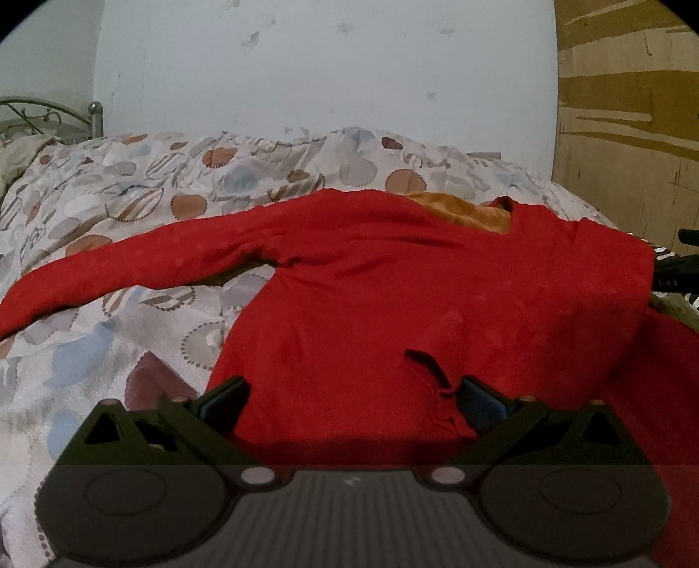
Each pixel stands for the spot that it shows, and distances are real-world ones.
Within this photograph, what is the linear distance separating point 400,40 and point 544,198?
109.0cm

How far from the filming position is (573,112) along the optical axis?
3.188 feet

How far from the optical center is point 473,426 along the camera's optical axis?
0.390 feet

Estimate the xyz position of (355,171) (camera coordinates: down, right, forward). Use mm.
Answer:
(-196, 2, 454)

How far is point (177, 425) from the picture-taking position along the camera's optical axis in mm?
78

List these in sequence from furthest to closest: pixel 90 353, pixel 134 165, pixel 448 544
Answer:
pixel 134 165 → pixel 90 353 → pixel 448 544

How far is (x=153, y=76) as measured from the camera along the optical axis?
3.500 feet

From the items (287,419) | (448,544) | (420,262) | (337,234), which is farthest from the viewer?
(337,234)

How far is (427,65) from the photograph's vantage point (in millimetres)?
1075

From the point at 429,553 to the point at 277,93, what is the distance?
59.01 inches

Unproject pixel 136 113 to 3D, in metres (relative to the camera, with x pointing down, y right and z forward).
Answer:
(-0.961, -1.096, 1.152)

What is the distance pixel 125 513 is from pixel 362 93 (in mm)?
1445

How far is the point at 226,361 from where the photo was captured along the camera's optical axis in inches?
6.03

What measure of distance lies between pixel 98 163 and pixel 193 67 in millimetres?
1032

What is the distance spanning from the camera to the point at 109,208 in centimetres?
33.3

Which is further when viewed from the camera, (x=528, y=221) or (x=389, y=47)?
(x=389, y=47)

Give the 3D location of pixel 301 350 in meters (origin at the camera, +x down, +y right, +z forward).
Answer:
(0.023, -0.026, 0.160)

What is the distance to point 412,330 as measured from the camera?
0.557ft

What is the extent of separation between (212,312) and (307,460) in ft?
0.456

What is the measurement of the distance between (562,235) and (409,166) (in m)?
0.259

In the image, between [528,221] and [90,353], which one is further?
[528,221]

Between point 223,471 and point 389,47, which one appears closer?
point 223,471

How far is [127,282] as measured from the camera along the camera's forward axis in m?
0.226
